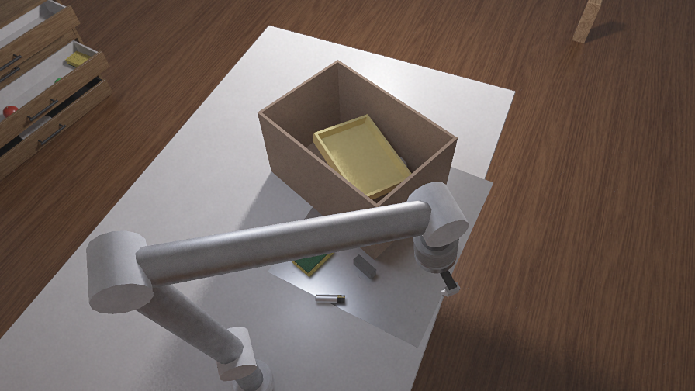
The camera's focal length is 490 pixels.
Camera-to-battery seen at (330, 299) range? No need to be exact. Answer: 1.1 metres
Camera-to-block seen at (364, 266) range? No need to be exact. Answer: 1.1 metres
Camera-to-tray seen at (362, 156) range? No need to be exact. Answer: 1.2 metres
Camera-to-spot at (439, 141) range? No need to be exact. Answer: 1.1 metres
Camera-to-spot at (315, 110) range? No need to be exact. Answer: 1.3 metres
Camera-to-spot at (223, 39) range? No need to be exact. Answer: 2.7 metres
